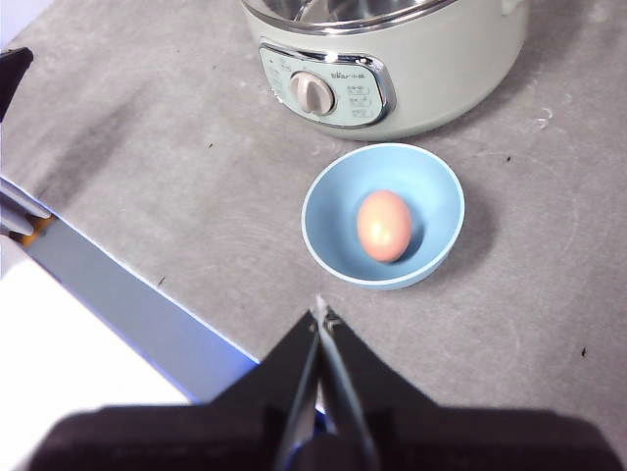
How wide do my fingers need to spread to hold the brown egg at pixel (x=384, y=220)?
0.042 m
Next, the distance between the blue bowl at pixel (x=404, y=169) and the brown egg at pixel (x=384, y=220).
0.052 m
